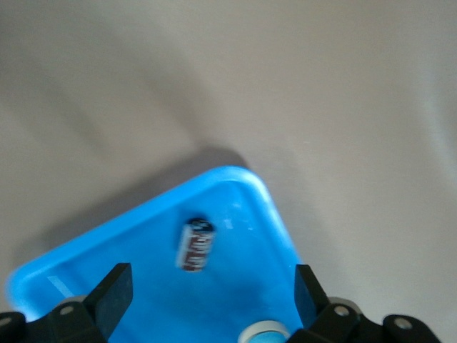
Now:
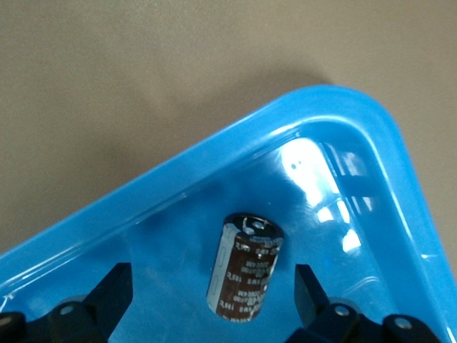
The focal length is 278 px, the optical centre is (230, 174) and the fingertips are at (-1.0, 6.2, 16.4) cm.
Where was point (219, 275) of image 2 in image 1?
[182, 249]
